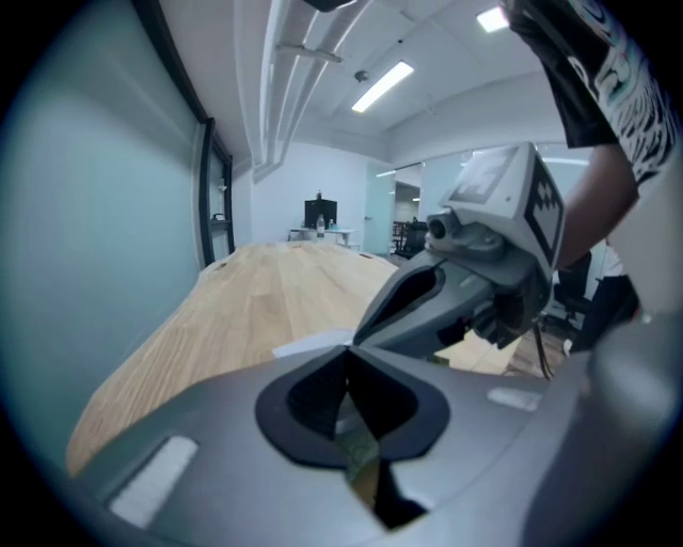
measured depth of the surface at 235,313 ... 28cm
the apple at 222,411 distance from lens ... Not in view
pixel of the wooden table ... 256,288
